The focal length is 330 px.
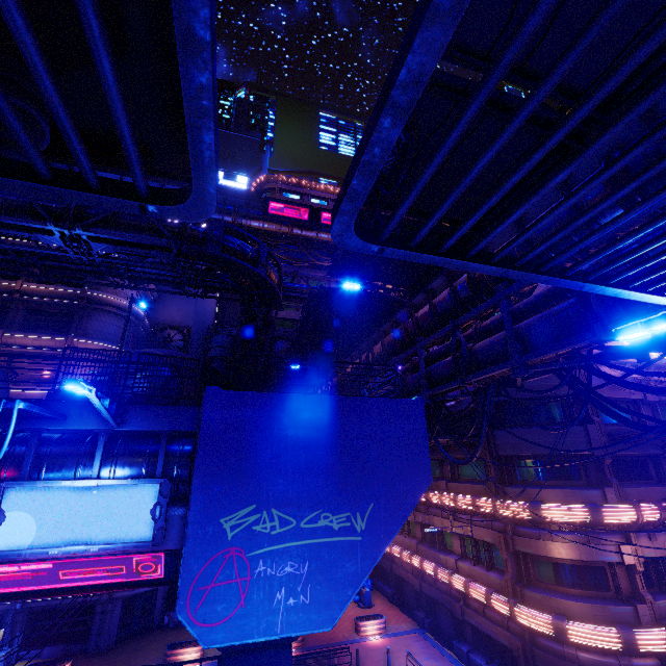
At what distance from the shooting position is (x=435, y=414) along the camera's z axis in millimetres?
15227

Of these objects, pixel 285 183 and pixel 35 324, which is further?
pixel 285 183

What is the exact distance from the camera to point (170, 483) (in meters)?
8.53

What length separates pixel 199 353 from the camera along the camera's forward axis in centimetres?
4231

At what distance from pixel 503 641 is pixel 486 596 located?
211 centimetres

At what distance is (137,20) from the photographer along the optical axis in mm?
45594

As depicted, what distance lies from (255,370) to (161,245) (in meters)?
25.7

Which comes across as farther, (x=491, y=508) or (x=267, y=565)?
(x=491, y=508)

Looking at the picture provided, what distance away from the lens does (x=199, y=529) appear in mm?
8609

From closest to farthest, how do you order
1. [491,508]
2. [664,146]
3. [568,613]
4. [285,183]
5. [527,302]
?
1. [664,146]
2. [527,302]
3. [568,613]
4. [491,508]
5. [285,183]

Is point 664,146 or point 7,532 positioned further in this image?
point 7,532

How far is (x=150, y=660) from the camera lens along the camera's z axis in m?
20.9

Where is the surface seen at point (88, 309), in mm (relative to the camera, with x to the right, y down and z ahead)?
(-23072, -2214, 31484)

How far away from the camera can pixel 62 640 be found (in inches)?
862

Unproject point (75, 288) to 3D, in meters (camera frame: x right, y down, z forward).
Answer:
(-24.10, -4.14, 31.16)

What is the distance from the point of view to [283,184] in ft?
191

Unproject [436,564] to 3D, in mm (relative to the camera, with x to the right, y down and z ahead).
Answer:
(7176, 16047, 23078)

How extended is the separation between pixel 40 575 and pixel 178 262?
1366 centimetres

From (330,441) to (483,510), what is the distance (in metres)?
14.5

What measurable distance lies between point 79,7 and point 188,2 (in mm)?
276

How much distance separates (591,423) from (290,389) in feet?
85.3

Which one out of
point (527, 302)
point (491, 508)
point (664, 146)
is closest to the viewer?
point (664, 146)

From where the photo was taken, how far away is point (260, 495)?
928cm
